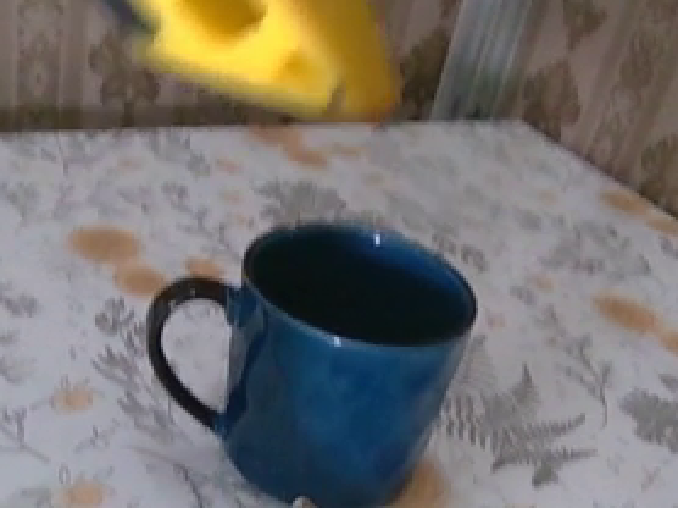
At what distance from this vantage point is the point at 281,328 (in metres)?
0.325

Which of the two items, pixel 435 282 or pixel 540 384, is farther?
pixel 540 384

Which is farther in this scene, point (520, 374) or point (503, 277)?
point (503, 277)

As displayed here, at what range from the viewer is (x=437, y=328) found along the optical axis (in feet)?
1.232

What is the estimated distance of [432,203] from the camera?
65.6 centimetres

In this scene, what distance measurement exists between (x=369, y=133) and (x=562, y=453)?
0.370 meters

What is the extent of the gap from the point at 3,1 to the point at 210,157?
17.4cm

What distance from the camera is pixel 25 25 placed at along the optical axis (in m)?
0.667

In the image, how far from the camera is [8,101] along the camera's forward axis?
26.96 inches

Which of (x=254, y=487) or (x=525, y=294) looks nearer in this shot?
(x=254, y=487)

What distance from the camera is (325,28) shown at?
14.0 cm

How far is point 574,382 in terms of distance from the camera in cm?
49.4

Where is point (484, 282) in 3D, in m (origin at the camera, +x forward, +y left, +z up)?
(0.572, -0.085, -0.018)

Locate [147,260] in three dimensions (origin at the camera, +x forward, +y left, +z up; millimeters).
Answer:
(507, 102, -4)

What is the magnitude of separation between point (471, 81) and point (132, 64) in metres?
0.319

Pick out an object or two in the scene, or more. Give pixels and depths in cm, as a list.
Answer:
- blue mug (337, 362): 32.1 cm

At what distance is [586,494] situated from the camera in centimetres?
41.2

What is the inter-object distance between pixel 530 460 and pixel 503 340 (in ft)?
0.330
